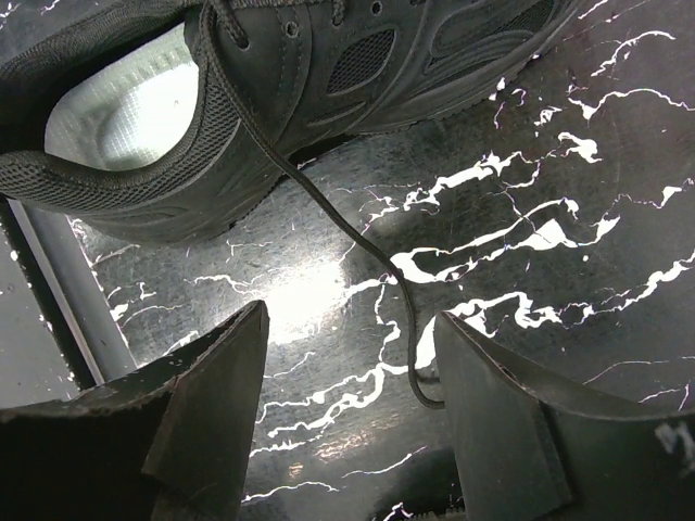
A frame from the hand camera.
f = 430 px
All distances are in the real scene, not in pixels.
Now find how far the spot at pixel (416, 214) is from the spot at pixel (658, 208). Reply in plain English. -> About 12.3cm.
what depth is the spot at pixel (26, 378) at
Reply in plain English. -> I'd estimate 27.5cm.
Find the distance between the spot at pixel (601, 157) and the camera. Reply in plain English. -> It's 21.6cm away.
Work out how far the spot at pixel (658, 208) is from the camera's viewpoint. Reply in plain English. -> Roughly 21.4cm from the viewpoint.
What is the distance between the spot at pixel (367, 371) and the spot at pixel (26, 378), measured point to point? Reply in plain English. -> roughly 22.4cm
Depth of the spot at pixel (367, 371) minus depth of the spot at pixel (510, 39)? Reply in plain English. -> Looks like 6.9cm.
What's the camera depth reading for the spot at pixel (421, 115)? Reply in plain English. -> Roughly 20.9cm from the viewpoint.
